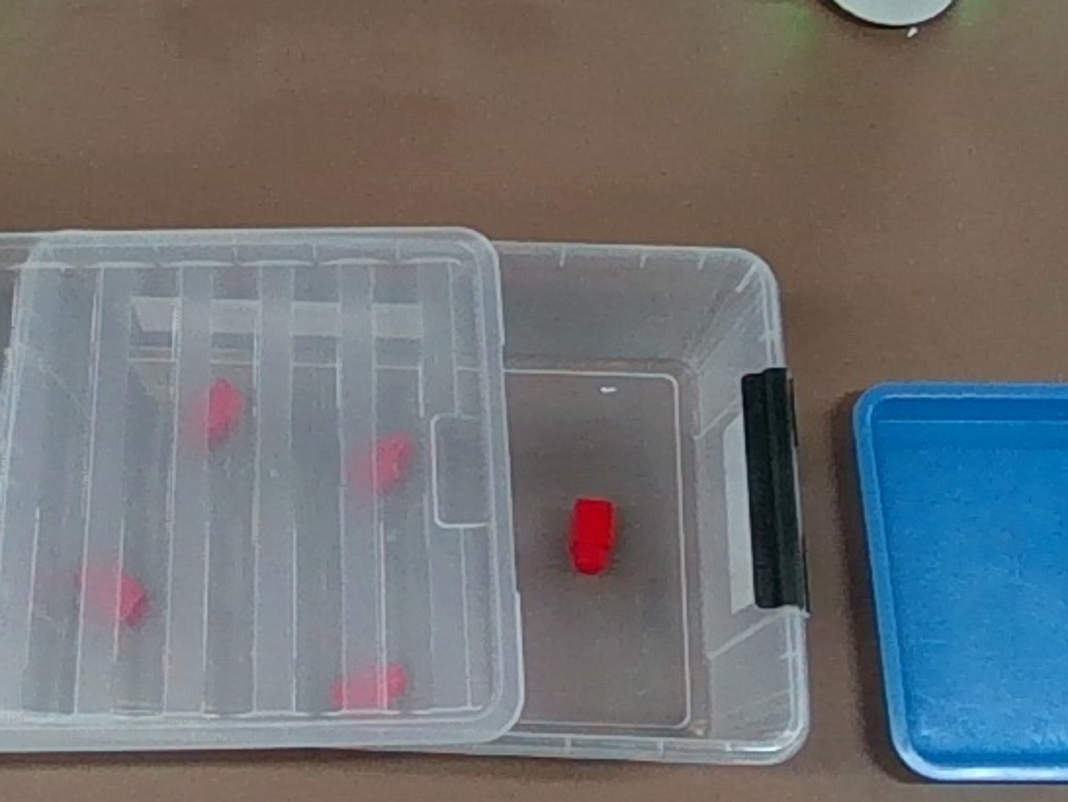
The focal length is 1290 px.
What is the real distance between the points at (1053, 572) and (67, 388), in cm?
82.7
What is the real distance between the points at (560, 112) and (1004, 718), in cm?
66.7
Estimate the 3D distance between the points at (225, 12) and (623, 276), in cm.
48.0
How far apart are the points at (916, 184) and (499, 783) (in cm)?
69.0
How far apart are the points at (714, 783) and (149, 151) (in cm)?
76.9
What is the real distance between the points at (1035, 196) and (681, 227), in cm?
34.1
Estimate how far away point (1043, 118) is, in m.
1.249
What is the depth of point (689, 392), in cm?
114.7
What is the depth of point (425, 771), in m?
1.039
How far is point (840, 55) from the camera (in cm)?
127.9
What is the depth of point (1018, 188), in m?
1.223
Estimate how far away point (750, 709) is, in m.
1.048
